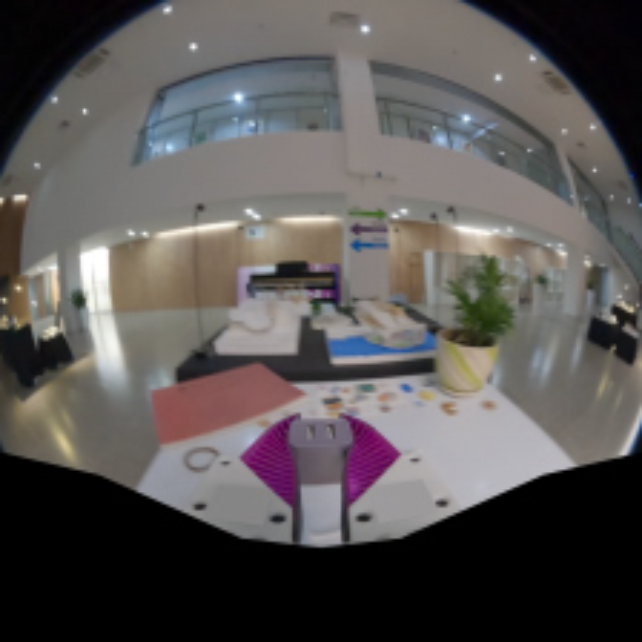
Q: How distant is pixel (x=434, y=242) from pixel (x=259, y=265) in feet?
A: Around 14.5 ft, point to point.
Q: between pixel (x=259, y=265) and pixel (x=273, y=190) which is further from camera
A: My answer is pixel (x=259, y=265).
Q: Verify: pixel (x=434, y=242) has smaller depth from the camera than pixel (x=365, y=136). (Y/N)
A: N.
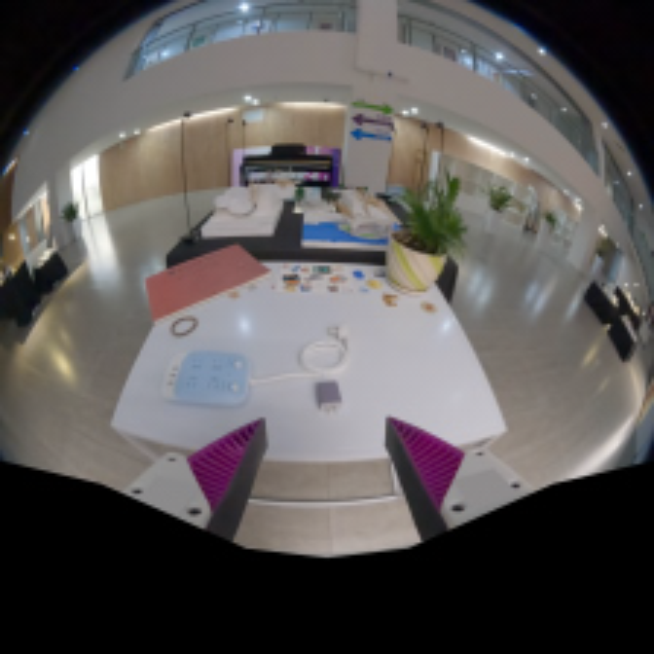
Q: How distant is pixel (x=357, y=167) from pixel (x=378, y=433) in feet?
A: Around 12.1 ft, point to point.
Q: between pixel (x=354, y=182) and pixel (x=509, y=407) which is further from camera
A: My answer is pixel (x=354, y=182).
Q: Verify: pixel (x=451, y=167) has smaller depth from the camera than pixel (x=357, y=167). (Y/N)
A: N.
